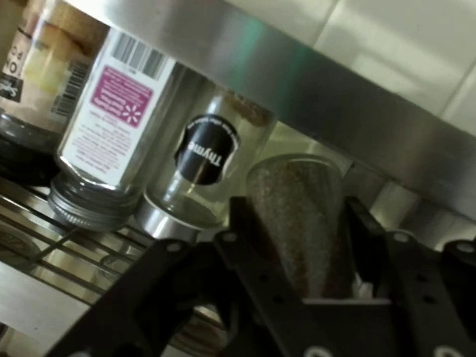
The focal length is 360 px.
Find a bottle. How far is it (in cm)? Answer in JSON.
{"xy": [114, 108], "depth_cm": 16.0}
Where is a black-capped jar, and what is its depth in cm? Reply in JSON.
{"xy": [39, 84], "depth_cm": 16.6}
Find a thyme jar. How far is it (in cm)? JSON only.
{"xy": [205, 149], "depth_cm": 16.0}
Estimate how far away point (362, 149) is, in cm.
12.6
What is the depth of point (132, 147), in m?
0.163
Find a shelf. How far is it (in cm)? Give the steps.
Pixel: (381, 129)
Endpoints: (286, 123), (322, 55)
Apparent size = sqrt((322 - 286)**2 + (123 - 55)**2) = 77 px
Actual size ~ 2.5 cm
Distance from the camera = focal length * actual size / apparent size = 360 * 2.5 / 77 = 11.7 cm
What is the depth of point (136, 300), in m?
0.093
